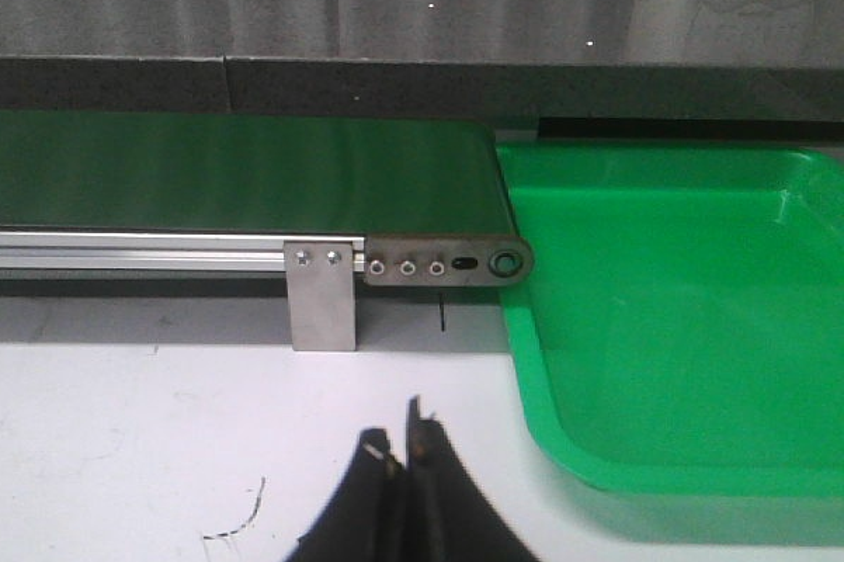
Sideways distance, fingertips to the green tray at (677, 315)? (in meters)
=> Right: 0.158 m
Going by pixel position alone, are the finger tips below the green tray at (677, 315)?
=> Yes
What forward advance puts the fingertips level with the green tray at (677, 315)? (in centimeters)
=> 26.7 cm
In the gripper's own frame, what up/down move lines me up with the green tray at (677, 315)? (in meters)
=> Down: 0.082 m
